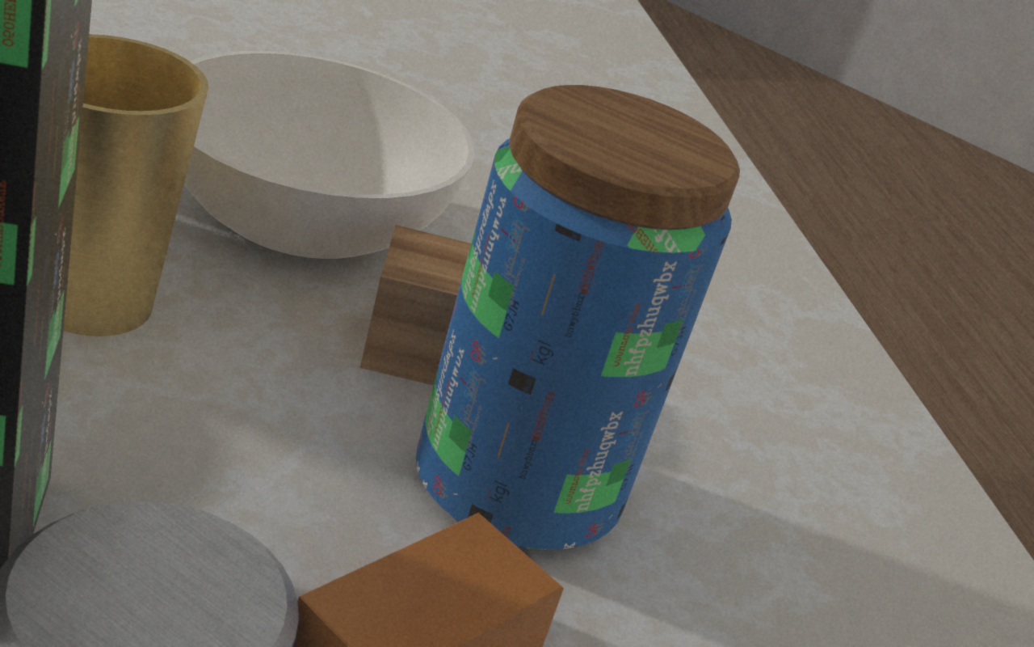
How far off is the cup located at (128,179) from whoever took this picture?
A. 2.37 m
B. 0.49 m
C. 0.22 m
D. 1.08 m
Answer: B. 0.49 m
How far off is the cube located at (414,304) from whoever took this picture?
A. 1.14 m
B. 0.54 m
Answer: B. 0.54 m
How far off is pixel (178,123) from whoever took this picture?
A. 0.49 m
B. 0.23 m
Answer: A. 0.49 m
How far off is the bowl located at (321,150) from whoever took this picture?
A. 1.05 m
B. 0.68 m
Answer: B. 0.68 m
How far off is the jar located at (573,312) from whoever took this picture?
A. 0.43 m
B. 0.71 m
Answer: A. 0.43 m
